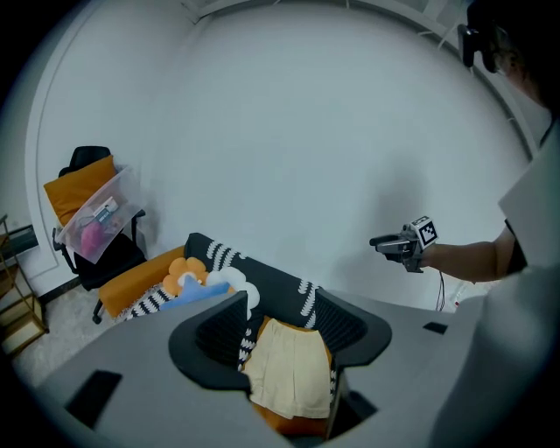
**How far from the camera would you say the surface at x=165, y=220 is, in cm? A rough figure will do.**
Maybe 93 cm.

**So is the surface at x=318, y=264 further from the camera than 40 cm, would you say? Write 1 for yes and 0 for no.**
1

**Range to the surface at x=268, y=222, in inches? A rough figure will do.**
About 28 in from the camera.

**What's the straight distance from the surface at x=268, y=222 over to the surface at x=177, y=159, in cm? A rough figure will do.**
Around 84 cm, point to point.

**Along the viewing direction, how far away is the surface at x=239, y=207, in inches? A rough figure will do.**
That's 29 in.

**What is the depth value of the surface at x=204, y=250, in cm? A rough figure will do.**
78 cm from the camera.

